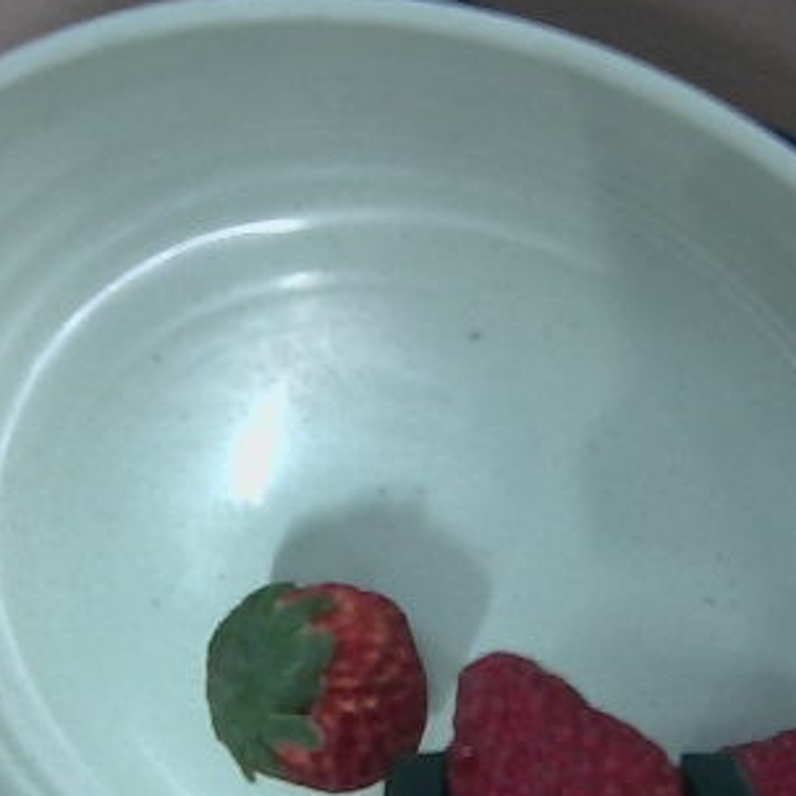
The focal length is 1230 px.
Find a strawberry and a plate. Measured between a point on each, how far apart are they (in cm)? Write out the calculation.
Strawberry: pixel (315, 669), depth ≈ 16.9 cm
Plate: pixel (409, 297), depth ≈ 16.5 cm
Gap across the image ≈ 5.2 cm
Depth gap = 16.9 − 16.5 = 0.4 cm
Straight-line distance = √(gap across the image² + depth gap²) = √(5.2² + 0.4²) = 5.2 cm
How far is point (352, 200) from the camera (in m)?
0.156
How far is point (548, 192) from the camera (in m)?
0.151
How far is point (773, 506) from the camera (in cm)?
17.1
